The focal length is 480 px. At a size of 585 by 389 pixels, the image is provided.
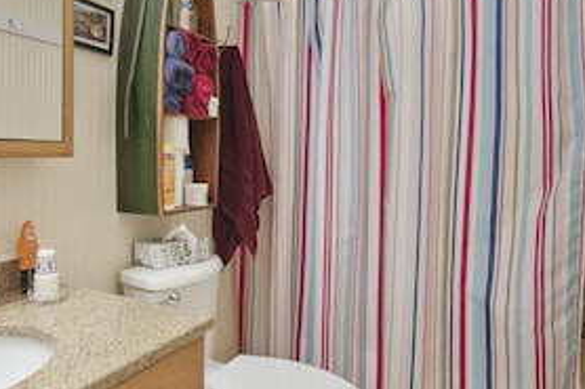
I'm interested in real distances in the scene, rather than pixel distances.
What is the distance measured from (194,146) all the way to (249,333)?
0.97 meters

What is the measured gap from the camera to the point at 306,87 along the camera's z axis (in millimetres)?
2081

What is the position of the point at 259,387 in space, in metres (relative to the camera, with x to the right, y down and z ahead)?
(-0.12, 0.59, 1.50)

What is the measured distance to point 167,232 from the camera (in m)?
1.66

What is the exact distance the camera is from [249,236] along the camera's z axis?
6.12 feet

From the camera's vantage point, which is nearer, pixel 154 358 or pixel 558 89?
pixel 154 358

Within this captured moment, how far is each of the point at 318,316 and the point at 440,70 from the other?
1069mm

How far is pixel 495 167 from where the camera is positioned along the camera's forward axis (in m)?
1.89

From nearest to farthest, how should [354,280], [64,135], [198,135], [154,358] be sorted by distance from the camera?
1. [154,358]
2. [64,135]
3. [198,135]
4. [354,280]

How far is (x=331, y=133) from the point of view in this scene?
80.3 inches

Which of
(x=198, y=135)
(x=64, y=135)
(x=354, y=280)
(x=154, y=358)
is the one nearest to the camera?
(x=154, y=358)

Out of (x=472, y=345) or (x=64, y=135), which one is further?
(x=472, y=345)

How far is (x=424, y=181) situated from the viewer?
6.39 feet

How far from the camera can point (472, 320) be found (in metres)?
1.92

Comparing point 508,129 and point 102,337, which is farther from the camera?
point 508,129

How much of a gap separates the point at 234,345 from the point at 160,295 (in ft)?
2.97

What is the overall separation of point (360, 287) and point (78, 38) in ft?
4.66

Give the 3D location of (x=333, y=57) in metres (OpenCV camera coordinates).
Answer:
(0.13, -0.56, 2.01)

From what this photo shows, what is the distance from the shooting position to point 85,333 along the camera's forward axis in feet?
2.68

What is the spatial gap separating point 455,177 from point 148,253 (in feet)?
3.77

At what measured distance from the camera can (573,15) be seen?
1827 mm

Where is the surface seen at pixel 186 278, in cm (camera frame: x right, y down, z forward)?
(-35, 26, 145)

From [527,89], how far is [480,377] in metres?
1.03
